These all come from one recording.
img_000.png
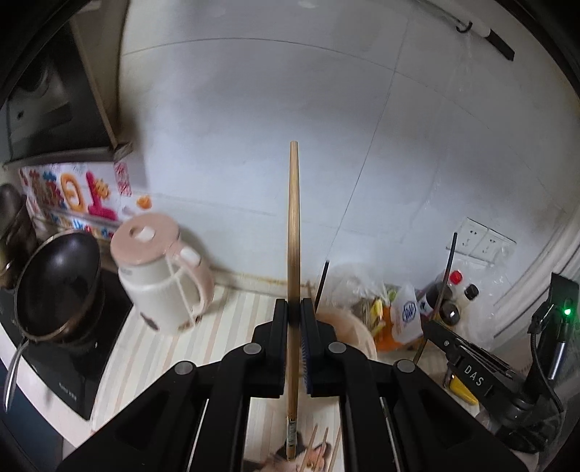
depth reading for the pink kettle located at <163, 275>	31 cm.
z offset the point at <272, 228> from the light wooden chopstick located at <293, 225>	30 cm.
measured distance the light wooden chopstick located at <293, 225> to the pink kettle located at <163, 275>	28 cm.
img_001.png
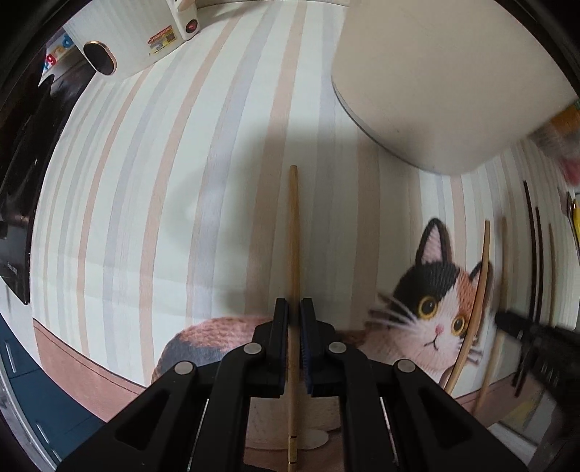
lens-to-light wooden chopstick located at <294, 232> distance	13 cm.
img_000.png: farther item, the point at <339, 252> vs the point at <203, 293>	The point at <339, 252>.
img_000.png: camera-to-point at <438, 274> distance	48 cm.
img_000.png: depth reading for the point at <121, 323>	39 cm.
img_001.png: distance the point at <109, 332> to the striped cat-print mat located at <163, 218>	10 cm.
